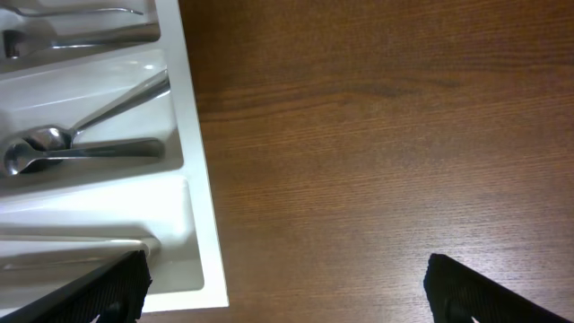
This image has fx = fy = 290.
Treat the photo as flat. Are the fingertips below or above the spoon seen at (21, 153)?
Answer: below
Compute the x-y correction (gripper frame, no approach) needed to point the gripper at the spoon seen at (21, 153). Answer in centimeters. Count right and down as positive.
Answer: (-27.4, 4.6)
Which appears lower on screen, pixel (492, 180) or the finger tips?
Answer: the finger tips
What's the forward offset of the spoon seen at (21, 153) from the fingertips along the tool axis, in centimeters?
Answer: 20.0
